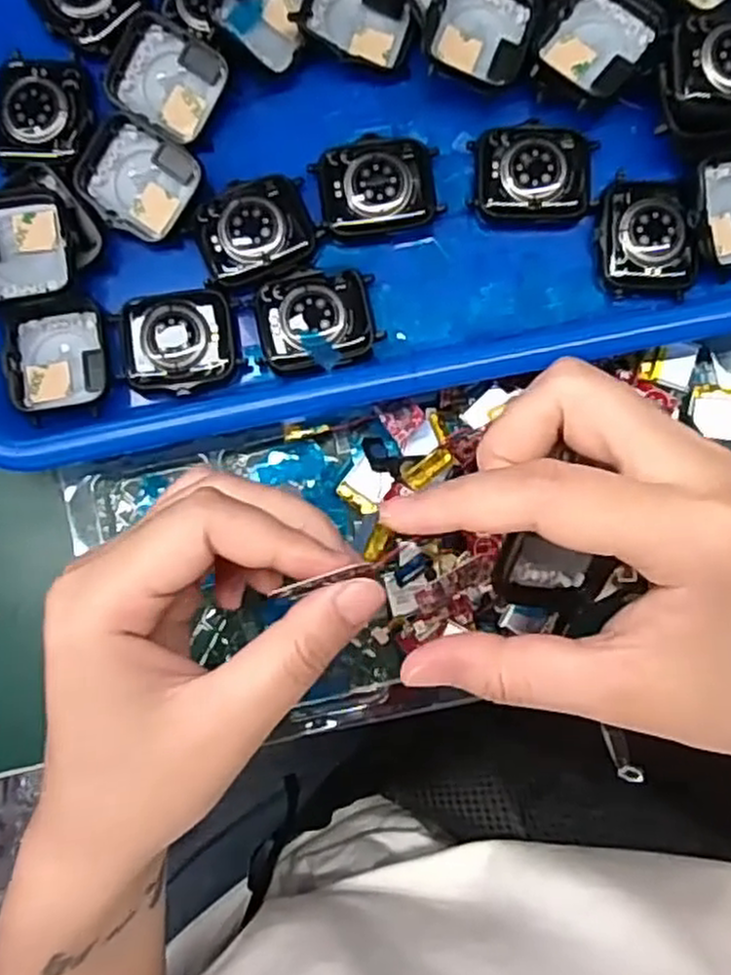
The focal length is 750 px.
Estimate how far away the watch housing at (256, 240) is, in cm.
28.0
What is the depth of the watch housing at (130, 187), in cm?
28.4
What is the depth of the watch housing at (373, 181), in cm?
28.1
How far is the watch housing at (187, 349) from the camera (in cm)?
27.6
